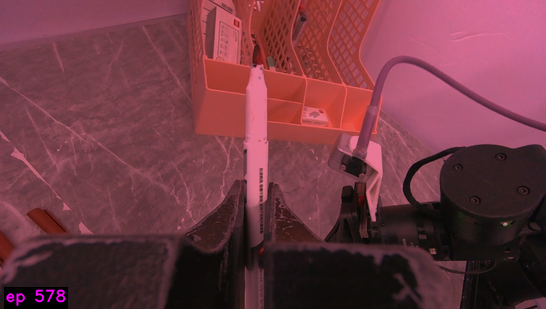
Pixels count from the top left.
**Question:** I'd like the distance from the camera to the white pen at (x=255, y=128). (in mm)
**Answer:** 104

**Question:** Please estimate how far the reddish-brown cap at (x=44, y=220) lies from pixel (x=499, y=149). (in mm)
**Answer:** 396

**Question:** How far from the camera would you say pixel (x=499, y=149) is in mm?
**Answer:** 194

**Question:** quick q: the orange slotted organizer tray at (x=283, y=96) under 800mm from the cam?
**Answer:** Yes

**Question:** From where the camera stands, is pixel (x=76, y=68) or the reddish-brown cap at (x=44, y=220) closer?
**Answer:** reddish-brown cap at (x=44, y=220)

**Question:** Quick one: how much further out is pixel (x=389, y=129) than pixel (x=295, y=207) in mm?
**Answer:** 221

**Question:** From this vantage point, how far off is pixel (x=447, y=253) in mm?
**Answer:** 248

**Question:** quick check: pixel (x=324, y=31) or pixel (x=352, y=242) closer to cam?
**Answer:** pixel (x=352, y=242)

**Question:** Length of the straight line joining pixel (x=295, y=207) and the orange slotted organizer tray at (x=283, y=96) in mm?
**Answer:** 183

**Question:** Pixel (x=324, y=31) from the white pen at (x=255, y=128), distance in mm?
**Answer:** 512

